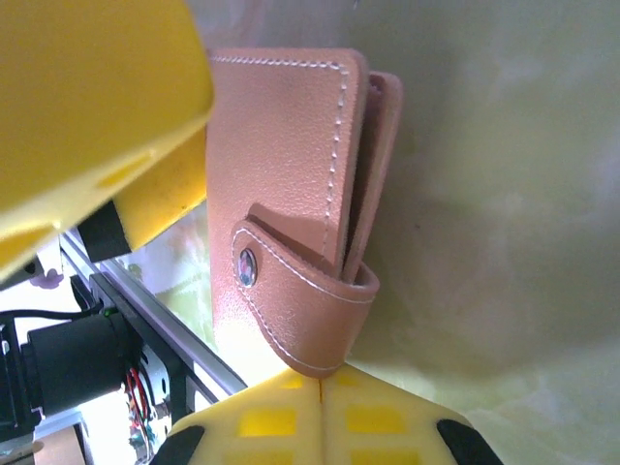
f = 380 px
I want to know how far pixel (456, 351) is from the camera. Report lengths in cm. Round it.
9

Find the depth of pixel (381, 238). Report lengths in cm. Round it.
11

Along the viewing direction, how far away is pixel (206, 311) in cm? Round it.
20

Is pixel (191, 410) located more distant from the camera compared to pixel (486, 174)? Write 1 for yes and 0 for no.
1

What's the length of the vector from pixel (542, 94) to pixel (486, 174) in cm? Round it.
2

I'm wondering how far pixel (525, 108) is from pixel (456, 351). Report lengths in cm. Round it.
6

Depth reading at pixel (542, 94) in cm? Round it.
7

